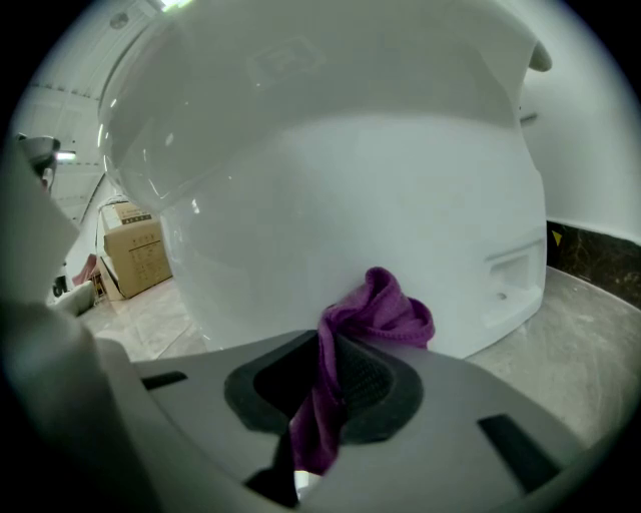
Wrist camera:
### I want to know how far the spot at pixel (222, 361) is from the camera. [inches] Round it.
Approximately 2 inches.

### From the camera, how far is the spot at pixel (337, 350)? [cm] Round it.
Approximately 9 centimeters.

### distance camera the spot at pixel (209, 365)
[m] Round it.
Approximately 0.05 meters.

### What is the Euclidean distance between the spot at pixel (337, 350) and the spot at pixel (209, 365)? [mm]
Approximately 77 millimeters.

